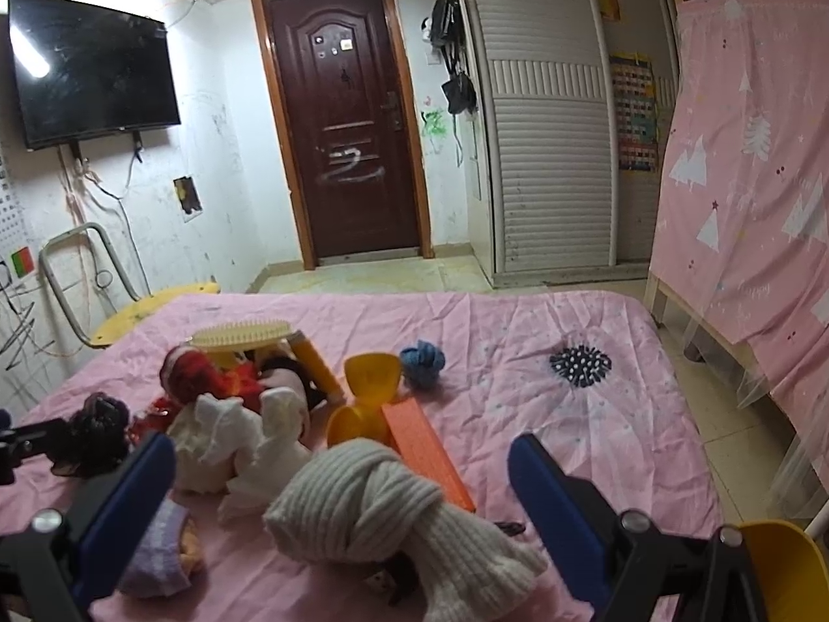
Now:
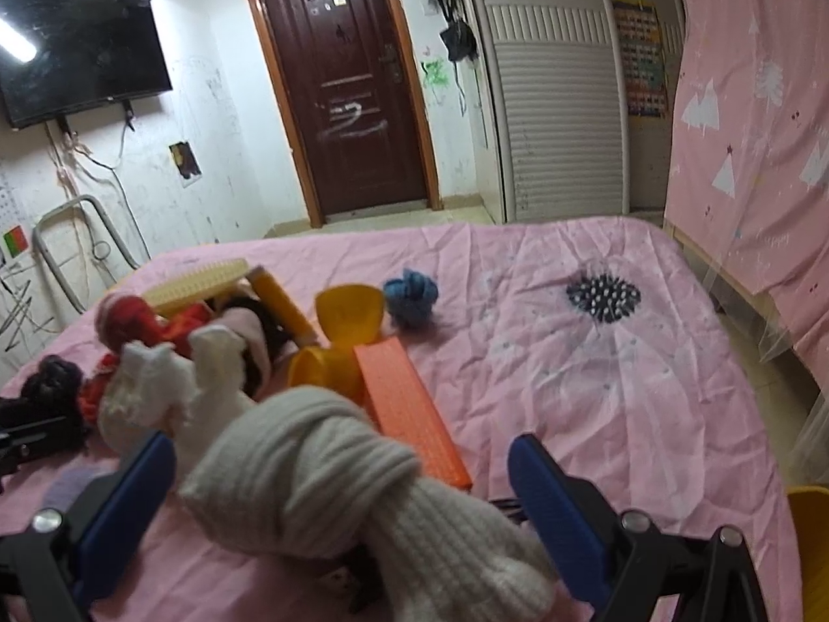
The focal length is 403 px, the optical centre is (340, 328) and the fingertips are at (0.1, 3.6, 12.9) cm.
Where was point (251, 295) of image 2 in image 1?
[290, 355]
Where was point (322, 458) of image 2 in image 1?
[383, 489]
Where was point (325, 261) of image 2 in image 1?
[343, 321]
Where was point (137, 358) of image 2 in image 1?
[210, 409]
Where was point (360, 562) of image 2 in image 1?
[398, 566]
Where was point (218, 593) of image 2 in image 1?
[280, 597]
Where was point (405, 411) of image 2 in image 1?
[425, 456]
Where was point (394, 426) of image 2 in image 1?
[418, 468]
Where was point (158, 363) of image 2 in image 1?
[231, 414]
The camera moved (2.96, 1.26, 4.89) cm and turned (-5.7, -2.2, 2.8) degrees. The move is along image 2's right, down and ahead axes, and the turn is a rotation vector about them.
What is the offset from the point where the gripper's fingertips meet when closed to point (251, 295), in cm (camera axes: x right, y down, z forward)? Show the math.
Match in image 1: (290, 355)
Lens distortion: small
Without the rotation = (290, 355) rotated by (5.7, 2.2, -2.8) degrees = (306, 317)
Disparity in x = 306 − 251 = 55 px
Pixels from centre = 306 − 340 = -34 px
Depth = (focal length × move right − pixels from centre × move ahead) / disparity = (403 × 2.96 − (-34) × 4.89) / 55 = (1192.88 − (-166.26)) / 55 = 1359.14 / 55 = 24.7 cm
Right of the camera = (x − centre x) × depth / focal length = (251 − 340) × 24.7 / 403 = -5.5 cm
Down from the camera = (y − centre y) × depth / focal length = (295 − 328) × 24.7 / 403 = -2.0 cm
Offset = (right, down, depth) − fingertips = (-5.5, -2.0, 24.7) − (0.1, 3.6, 12.9) = (-5.6, -5.6, 11.8) cm
Between the fingers? no
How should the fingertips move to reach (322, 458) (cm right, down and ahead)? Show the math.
Match in image 1: (383, 489)
Lens distortion: small
Without the rotation = (383, 489) rotated by (5.7, 2.2, -2.8) degrees = (404, 442)
Disparity in x = 404 − 322 = 82 px
Pixels from centre = 404 − 340 = 64 px
Depth = (focal length × move right − pixels from centre × move ahead) / disparity = (403 × 2.96 − 64 × 4.89) / 82 = (1192.88 − 312.96) / 82 = 879.92 / 82 = 10.7 cm
Right of the camera ≈ -0.5 cm
Down from the camera ≈ 3.6 cm
Offset = (right, down, depth) − fingertips = (-0.5, 3.6, 10.7) − (0.1, 3.6, 12.9) = (-0.6, 0.0, -2.2) cm
Between the fingers? yes
